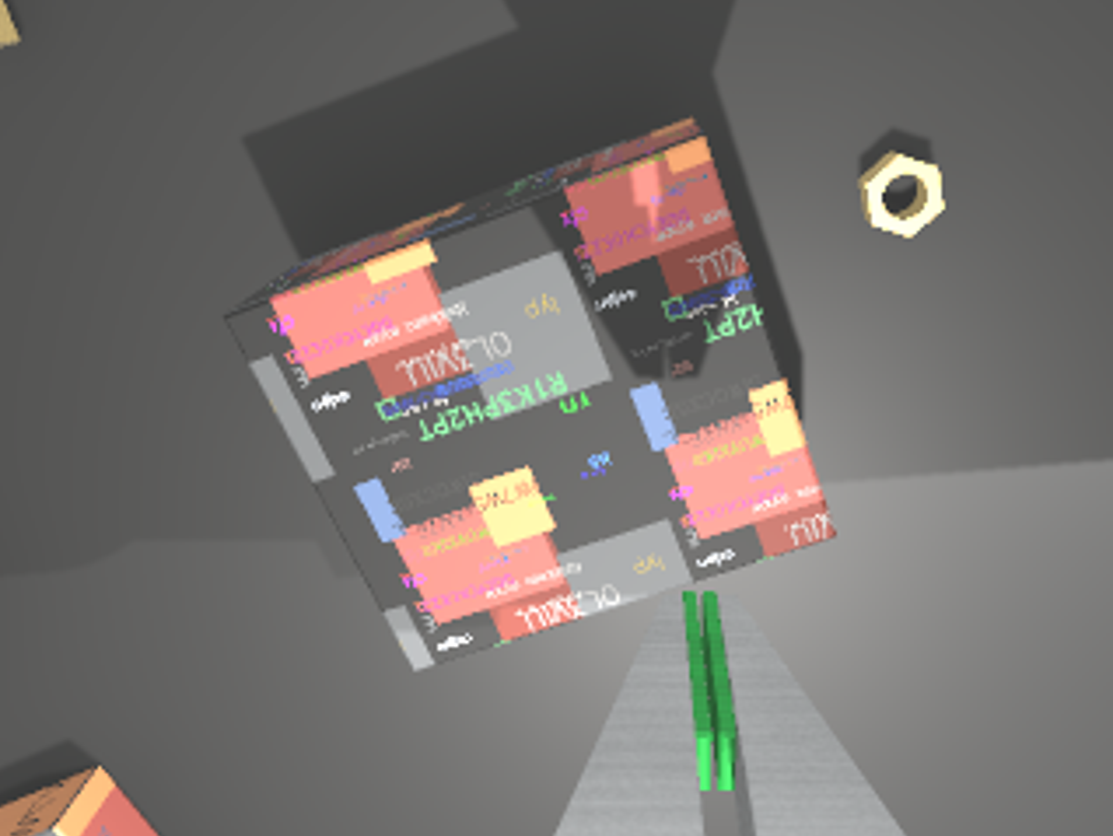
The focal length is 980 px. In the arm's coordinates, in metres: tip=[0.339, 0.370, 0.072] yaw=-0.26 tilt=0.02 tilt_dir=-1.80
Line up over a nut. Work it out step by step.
Nut: pixel (908, 215)
Where the gripper would land: (684, 487)
Error right in the picture ~ 0.051 m
Error up in the picture ~ 0.048 m
Picture right, in the arm's axes = (cos(yaw), sin(yaw)) = (cos(-0.26), sin(-0.26)) = (0.966, -0.257)
Picture up, in the arm's axes = (-sin(yaw), cos(yaw)) = (0.257, 0.966)
Move = error right * picture right + error up * picture up = 0.051 * (0.966, -0.257) + 0.048 * (0.257, 0.966) = (0.062, 0.033) m
New position = tip + move = (0.339, 0.370) + (0.062, 0.033) = (0.401, 0.403) m
Distance to move = sqrt(0.062**2 + 0.033**2) = 0.070 m
Already lined up (within 0.02 m)? 0.070 >= 0.02, so no
